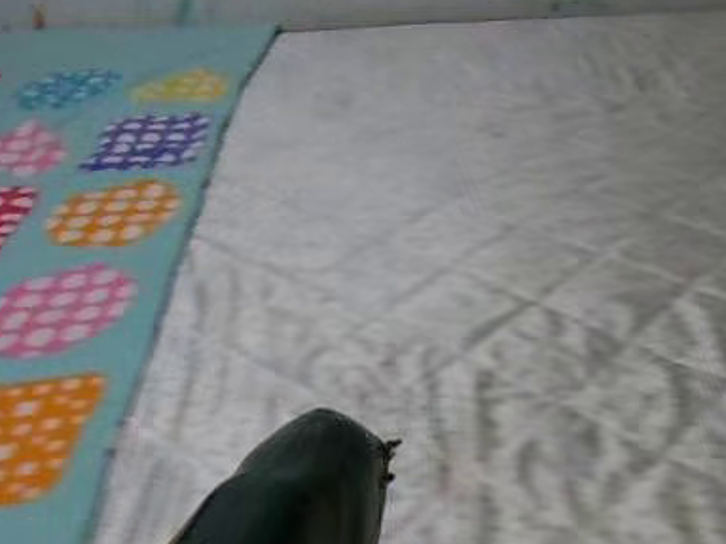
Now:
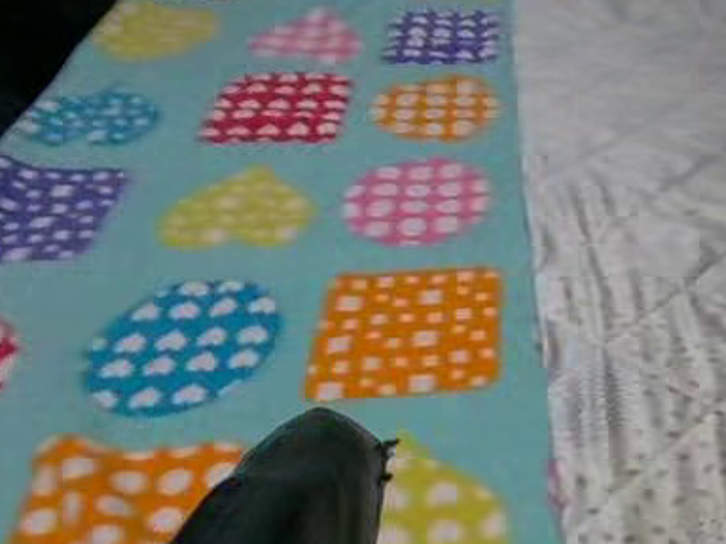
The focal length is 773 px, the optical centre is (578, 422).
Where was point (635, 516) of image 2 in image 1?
out of view
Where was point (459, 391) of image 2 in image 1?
[8, 505]
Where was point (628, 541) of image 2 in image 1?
out of view
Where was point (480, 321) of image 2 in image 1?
[64, 430]
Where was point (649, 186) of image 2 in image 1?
[298, 277]
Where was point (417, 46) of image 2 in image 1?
[121, 152]
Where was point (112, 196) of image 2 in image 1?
out of view
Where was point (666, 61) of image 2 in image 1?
[366, 150]
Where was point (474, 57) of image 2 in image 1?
[175, 160]
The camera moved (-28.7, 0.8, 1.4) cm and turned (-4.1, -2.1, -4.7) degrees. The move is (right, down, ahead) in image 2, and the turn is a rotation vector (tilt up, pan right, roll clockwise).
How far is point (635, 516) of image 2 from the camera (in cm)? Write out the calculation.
Same point in image 1: out of view, so can't triangulate
Depth by eye ≈ 45.7 cm
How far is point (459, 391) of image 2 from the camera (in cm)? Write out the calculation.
Same point in image 1: (8, 505)
Lens distortion: small
Without the rotation = (8, 505) rotated by (4.1, 2.1, 4.7) degrees = (50, 404)
Parallax in x = 50 − 459 = -409 px
Pixels from centre = 50 − 578 = -528 px
Depth = (focal length × move right − pixels from centre × move ahead) ÷ parallax = (773 × (-28.7) − (-528) × 1.4) ÷ (-409) = (-22185.1 − (-739.2)) ÷ (-409) = -21445.9 ÷ (-409) = 52.4 cm
